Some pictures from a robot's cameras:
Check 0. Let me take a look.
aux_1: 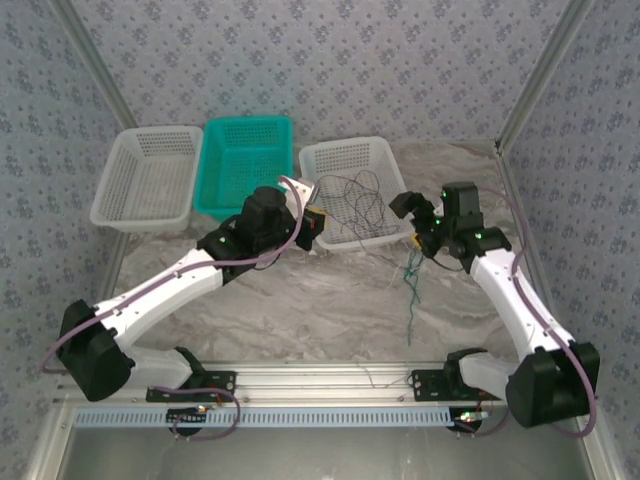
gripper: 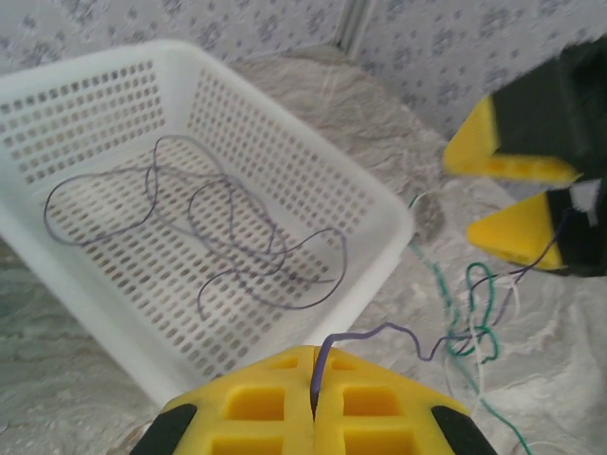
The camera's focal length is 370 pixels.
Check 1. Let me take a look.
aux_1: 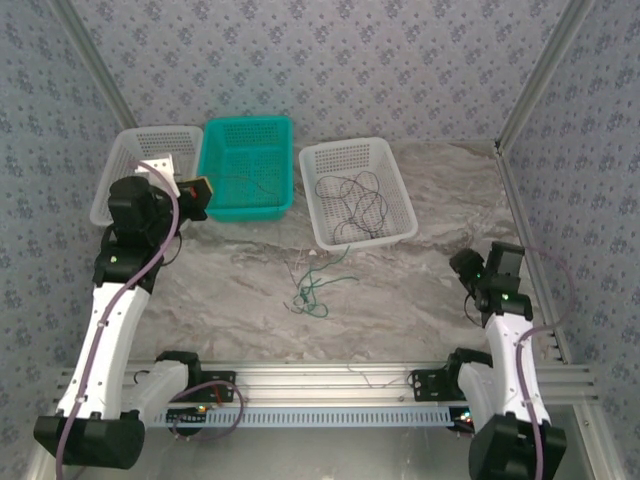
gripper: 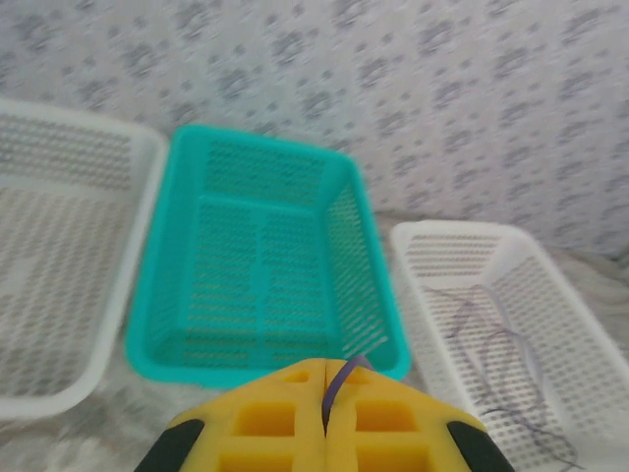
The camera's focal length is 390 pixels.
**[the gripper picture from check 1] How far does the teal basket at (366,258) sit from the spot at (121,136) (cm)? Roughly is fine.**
Approximately 34 cm

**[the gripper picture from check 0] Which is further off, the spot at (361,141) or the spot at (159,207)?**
The spot at (361,141)

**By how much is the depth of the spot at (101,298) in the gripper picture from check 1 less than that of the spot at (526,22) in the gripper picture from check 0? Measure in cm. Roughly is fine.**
11 cm

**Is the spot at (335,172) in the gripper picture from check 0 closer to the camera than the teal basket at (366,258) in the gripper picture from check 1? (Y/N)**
Y

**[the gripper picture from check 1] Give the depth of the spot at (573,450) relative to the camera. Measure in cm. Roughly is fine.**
Approximately 49 cm

